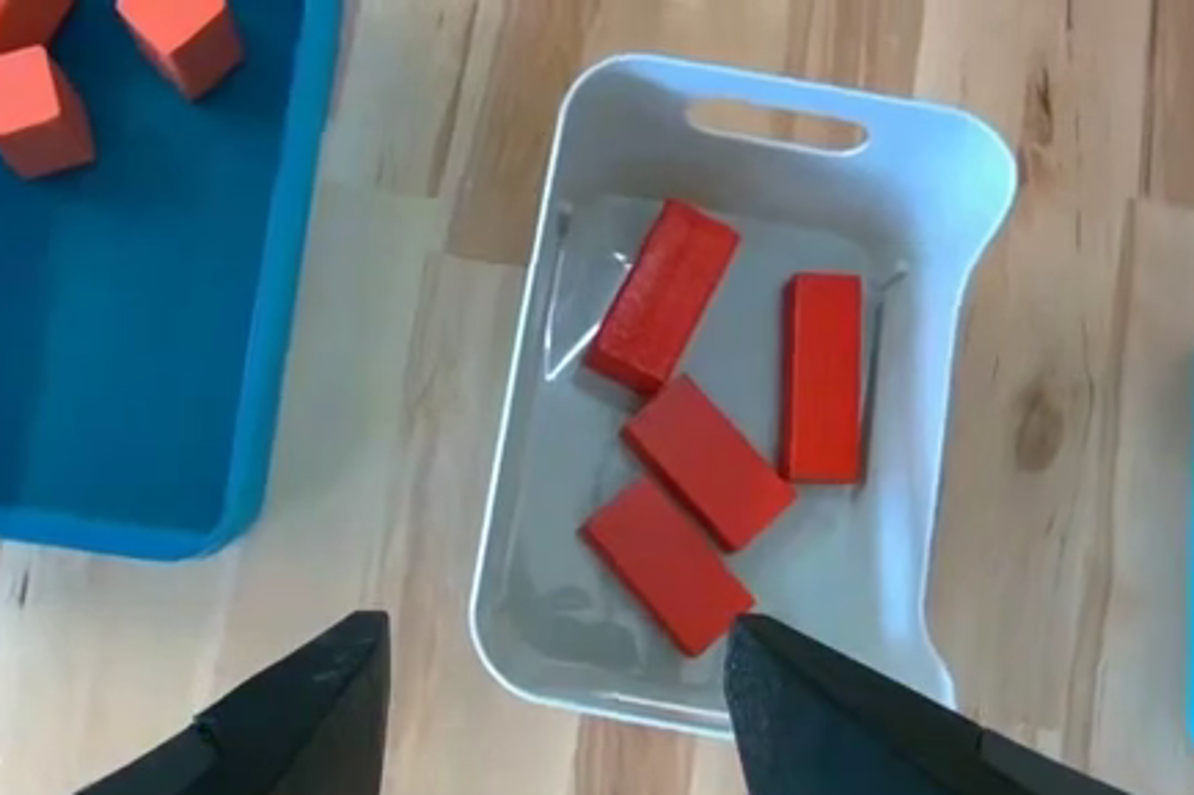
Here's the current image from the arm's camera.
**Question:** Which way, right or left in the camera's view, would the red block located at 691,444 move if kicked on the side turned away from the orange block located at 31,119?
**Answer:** left

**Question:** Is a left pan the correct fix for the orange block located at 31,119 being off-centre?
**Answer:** yes

